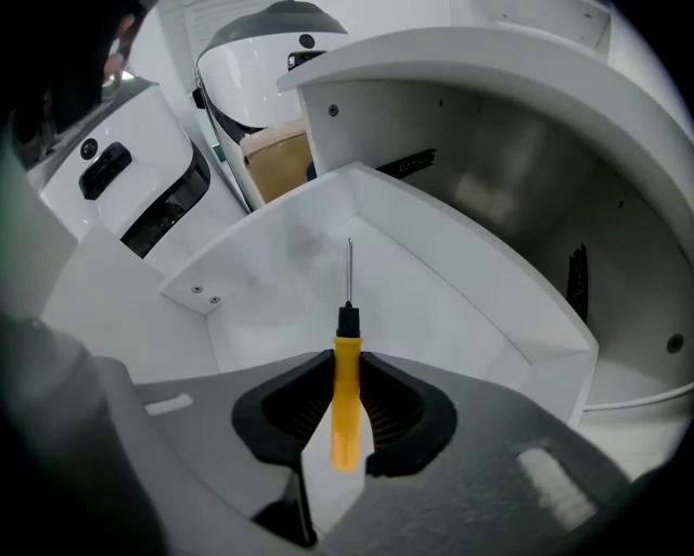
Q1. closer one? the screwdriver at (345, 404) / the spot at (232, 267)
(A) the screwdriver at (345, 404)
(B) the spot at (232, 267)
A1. (A)

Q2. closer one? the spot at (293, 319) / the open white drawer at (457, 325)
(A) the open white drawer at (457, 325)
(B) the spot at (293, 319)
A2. (A)

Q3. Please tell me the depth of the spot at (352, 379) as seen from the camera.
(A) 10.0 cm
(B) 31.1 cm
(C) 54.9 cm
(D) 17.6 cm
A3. (A)

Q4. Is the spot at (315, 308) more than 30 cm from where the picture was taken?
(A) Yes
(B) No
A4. (B)

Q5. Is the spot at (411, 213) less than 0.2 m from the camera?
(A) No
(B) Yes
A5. (B)

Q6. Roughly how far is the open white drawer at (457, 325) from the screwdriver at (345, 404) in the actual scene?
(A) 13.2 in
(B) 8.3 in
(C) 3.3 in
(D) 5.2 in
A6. (D)

